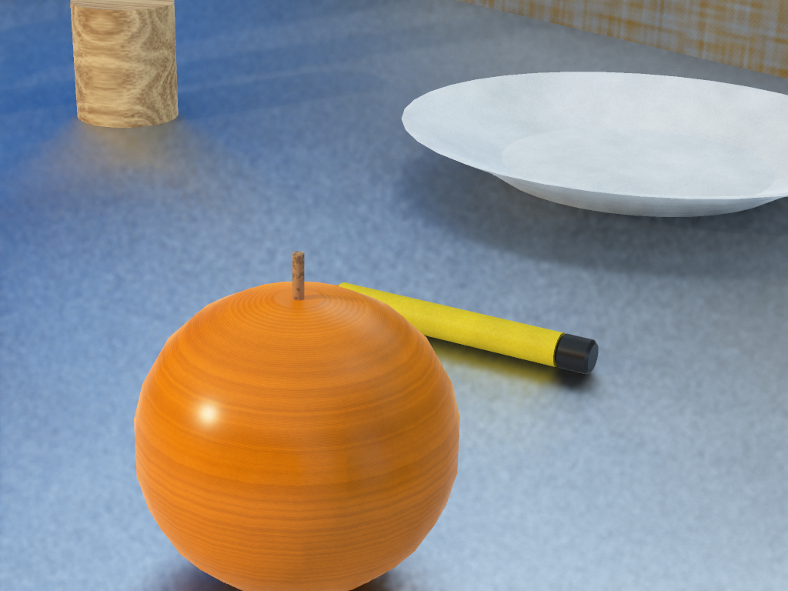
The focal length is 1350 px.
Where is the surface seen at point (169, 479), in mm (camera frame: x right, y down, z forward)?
(-45, 37, 272)

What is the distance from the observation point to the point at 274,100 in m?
0.714

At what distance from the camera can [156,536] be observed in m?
0.319

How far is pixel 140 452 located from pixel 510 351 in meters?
0.160

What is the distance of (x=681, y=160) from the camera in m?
0.614

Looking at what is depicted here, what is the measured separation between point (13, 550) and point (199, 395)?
76mm

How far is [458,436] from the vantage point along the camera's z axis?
0.949 feet

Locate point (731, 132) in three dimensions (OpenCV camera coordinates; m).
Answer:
(0.163, -0.079, 0.650)

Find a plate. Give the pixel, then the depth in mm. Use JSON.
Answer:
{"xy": [615, 139], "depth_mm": 645}

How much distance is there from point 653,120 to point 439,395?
418 mm

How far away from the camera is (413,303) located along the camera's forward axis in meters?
0.430

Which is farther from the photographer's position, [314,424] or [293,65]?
[293,65]

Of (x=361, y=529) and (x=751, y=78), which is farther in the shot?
(x=751, y=78)

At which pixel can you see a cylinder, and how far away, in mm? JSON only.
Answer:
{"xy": [125, 61], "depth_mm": 644}

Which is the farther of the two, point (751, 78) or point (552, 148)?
point (751, 78)

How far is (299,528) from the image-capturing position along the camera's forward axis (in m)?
0.265

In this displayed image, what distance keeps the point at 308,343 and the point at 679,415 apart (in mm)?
153

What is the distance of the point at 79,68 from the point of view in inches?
25.75

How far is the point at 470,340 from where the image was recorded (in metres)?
0.420
